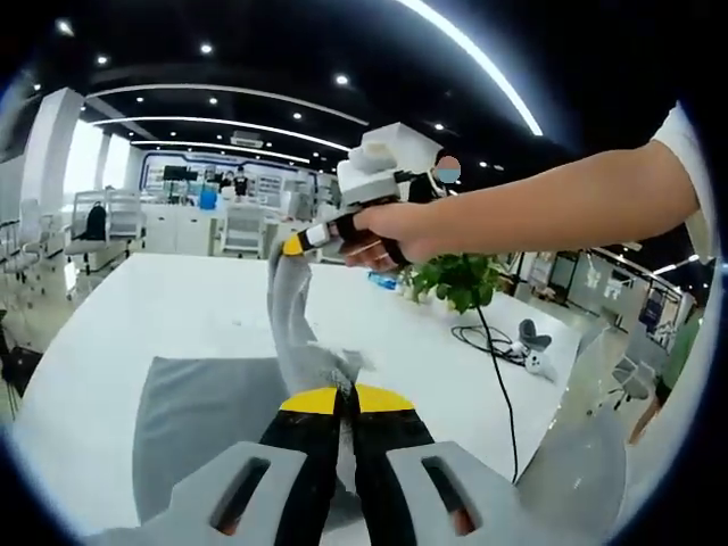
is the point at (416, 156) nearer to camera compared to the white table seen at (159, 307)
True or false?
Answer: false
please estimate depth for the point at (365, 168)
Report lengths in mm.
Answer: approximately 269 mm
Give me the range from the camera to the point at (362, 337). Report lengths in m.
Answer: approximately 0.629 m
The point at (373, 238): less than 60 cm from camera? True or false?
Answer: true
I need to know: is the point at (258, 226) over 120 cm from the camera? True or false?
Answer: true
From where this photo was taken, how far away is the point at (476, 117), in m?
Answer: approximately 2.594 m
